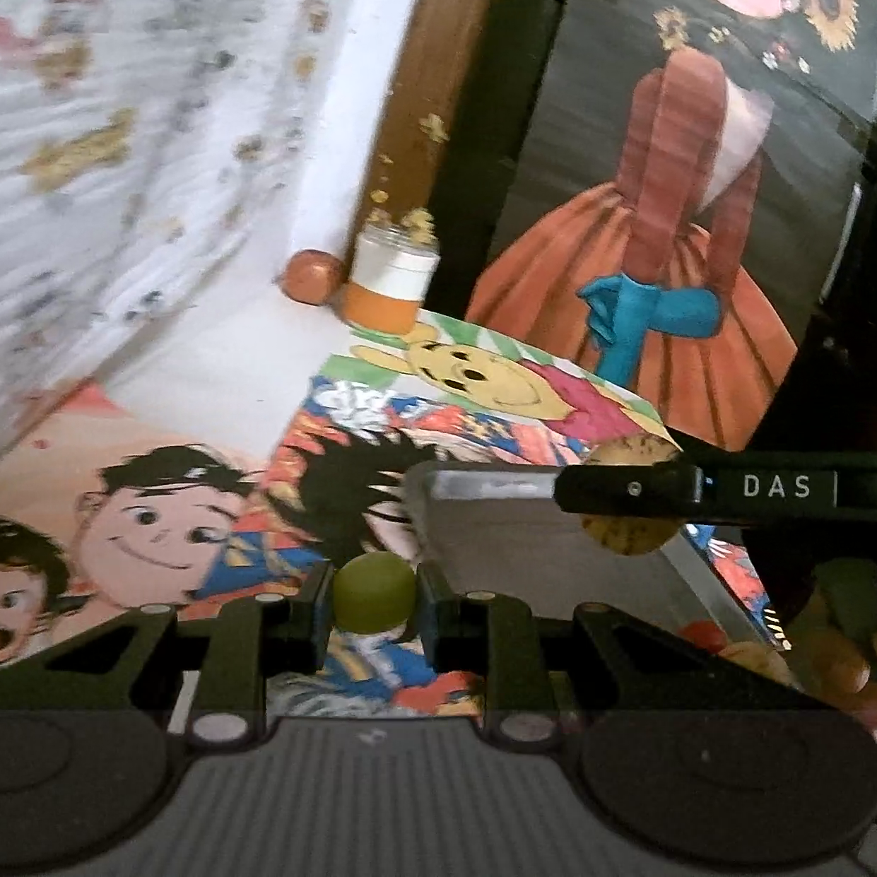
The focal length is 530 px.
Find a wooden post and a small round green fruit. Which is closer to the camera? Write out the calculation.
Wooden post: at (432, 86), depth ~ 47.9 cm
Small round green fruit: at (374, 593), depth ~ 13.6 cm
Compare the depths: 13.6 < 47.9
Closer to the camera: small round green fruit
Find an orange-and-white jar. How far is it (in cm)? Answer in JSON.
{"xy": [393, 277], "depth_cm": 49.3}
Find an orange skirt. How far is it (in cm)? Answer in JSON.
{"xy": [699, 377], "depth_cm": 77.0}
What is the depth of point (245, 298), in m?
0.502
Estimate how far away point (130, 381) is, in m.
0.324
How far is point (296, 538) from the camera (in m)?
0.250
